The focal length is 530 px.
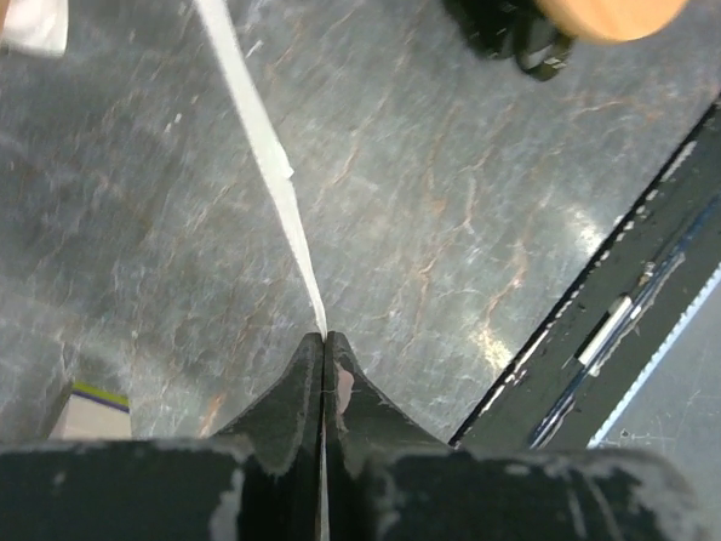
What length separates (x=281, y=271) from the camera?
0.32 m

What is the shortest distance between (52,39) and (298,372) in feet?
0.77

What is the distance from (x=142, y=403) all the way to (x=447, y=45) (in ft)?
0.95

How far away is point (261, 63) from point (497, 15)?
154mm

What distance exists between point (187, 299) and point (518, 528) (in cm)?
28.7

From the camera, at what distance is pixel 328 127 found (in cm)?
31.6

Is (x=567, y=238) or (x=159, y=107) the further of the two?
(x=567, y=238)

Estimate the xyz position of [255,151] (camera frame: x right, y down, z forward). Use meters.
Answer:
(-0.063, -0.070, 0.307)

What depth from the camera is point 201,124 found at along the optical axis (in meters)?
0.28

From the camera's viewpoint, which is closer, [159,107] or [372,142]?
[159,107]

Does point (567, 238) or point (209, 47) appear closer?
point (209, 47)

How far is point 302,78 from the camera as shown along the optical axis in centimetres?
30.4

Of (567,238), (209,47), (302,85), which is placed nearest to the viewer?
(209,47)

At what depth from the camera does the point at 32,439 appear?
0.894ft

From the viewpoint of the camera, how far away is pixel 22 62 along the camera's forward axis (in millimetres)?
244

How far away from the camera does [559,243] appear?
0.41 meters

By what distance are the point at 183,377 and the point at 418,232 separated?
176 millimetres

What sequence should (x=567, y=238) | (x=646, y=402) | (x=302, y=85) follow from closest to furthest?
(x=302, y=85) < (x=567, y=238) < (x=646, y=402)

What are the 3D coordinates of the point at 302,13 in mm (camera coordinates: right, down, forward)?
(-34, -146, 298)

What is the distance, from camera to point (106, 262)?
27.5 cm

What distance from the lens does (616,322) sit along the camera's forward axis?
448 millimetres

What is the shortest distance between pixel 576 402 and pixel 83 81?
0.42 m

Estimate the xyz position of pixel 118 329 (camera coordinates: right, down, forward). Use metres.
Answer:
(-0.135, 0.033, 0.283)
